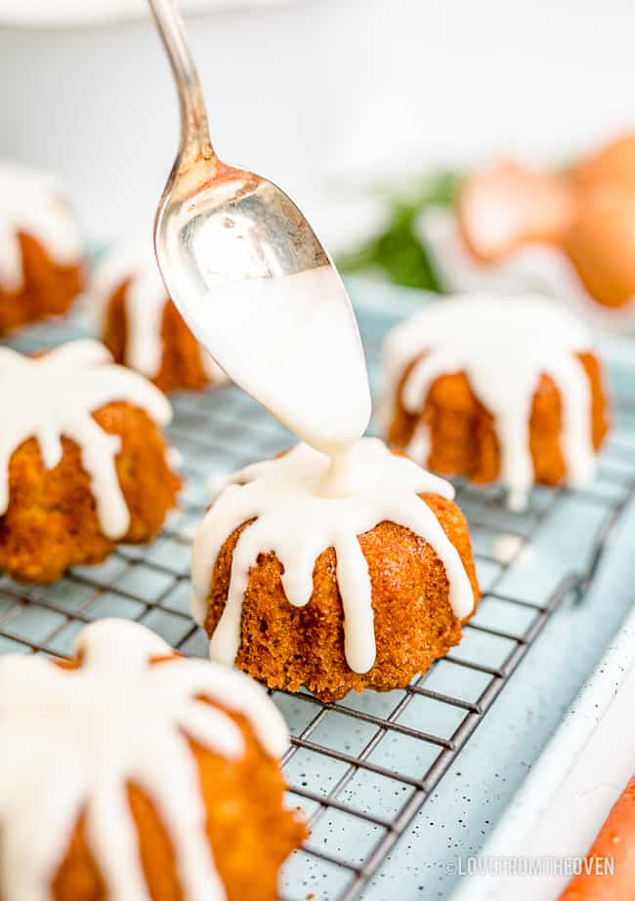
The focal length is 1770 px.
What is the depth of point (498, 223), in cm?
60.1
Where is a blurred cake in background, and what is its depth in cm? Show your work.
Location: (495, 392)
Edge pixels: (384, 351), (605, 431)
Span in the image = sqrt((605 - 384)^2 + (431 - 351)^2) = 235 px
Physical span ≈ 6.3 cm
Distance from the camera = focal length * physical span / span in the image = 1770 * 6.3 / 235 = 47.5 cm
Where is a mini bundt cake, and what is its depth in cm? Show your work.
Location: (333, 571)
Edge pixels: (194, 581), (472, 563)
Span in the image = sqrt((472 - 194)^2 + (581 - 563)^2) = 279 px
Physical span ≈ 6.3 cm
Distance from the camera = focal length * physical span / span in the image = 1770 * 6.3 / 279 = 40.0 cm
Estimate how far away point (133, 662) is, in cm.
35.3
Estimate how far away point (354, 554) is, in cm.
39.1
